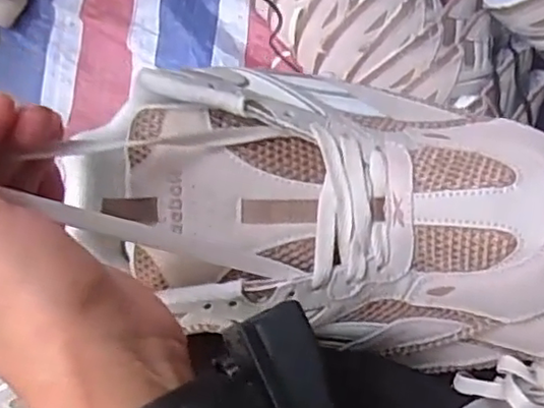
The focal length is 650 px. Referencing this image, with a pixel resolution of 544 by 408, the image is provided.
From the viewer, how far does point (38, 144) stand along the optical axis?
251 mm

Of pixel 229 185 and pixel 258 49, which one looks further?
pixel 258 49

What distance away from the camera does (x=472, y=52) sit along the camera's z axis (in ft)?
2.142

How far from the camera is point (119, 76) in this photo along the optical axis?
2.825 feet

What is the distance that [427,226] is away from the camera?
276 millimetres

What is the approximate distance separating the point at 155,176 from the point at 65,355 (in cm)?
11.5

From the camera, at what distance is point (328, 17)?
70.0 cm

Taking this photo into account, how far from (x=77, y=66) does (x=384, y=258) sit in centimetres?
67.8

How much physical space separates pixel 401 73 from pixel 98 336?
51.7 centimetres

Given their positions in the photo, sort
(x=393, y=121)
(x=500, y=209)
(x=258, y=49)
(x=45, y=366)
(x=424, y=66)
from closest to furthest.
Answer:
(x=45, y=366) < (x=500, y=209) < (x=393, y=121) < (x=424, y=66) < (x=258, y=49)

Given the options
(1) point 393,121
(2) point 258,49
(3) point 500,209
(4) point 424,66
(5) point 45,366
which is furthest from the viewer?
(2) point 258,49

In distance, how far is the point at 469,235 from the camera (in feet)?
0.888

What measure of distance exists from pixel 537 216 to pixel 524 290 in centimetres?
3.7

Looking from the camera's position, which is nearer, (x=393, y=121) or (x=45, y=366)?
(x=45, y=366)

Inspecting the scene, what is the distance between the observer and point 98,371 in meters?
0.187

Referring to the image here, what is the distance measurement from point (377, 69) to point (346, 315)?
40.9cm

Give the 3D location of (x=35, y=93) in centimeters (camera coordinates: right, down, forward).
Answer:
(-31.7, -14.9, 89.1)

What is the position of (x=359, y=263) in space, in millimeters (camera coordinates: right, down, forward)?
(38, 26, 282)

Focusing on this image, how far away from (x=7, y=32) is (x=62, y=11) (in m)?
0.075

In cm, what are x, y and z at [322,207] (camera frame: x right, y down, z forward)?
(2.2, 0.1, 28.1)

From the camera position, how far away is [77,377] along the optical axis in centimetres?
18.5

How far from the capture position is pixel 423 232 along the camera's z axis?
27.8cm

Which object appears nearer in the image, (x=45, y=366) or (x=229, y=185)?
(x=45, y=366)
